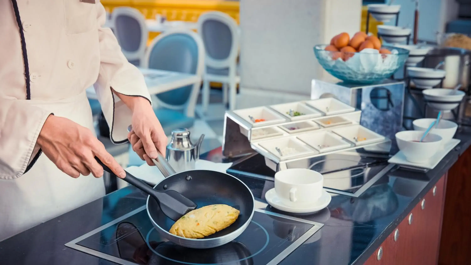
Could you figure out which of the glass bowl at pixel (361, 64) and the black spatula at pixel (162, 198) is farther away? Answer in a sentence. In this photo, of the glass bowl at pixel (361, 64) and the black spatula at pixel (162, 198), the more distant one is the glass bowl.
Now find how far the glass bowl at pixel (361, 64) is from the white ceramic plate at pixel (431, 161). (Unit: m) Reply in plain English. Straight-line distance, the white ceramic plate at pixel (431, 161) to the glass bowl at pixel (361, 64): 0.35 m.
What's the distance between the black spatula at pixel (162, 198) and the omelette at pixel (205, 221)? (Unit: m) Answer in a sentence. The black spatula at pixel (162, 198) and the omelette at pixel (205, 221) are 0.11 m apart.
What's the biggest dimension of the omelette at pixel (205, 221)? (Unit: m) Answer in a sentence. At full length, the omelette at pixel (205, 221) measures close to 0.15 m.
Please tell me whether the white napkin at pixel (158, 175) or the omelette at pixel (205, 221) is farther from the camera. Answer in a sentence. Out of the white napkin at pixel (158, 175) and the omelette at pixel (205, 221), the one further from the camera is the white napkin.
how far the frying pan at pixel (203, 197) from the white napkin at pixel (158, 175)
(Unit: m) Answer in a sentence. The actual distance between the frying pan at pixel (203, 197) and the white napkin at pixel (158, 175) is close to 0.25 m.
